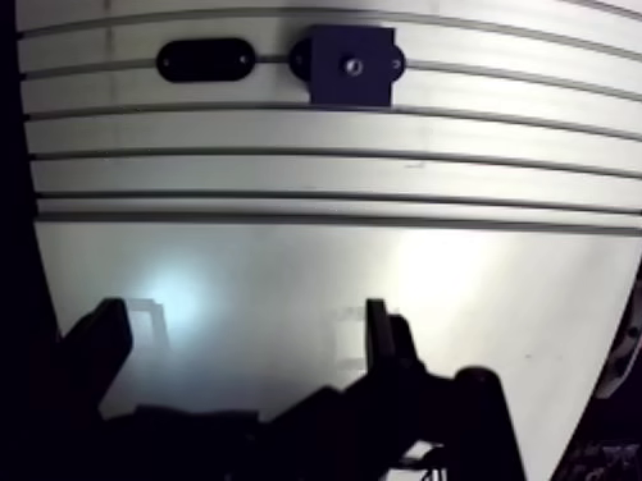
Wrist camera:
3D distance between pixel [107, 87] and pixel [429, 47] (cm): 35
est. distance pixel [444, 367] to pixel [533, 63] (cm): 40
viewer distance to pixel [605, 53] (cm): 47
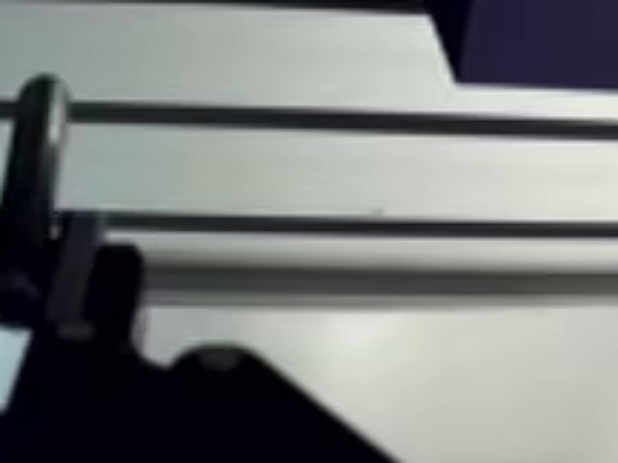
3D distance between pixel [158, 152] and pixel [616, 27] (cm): 18
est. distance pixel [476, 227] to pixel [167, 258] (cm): 12
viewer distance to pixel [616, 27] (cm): 29
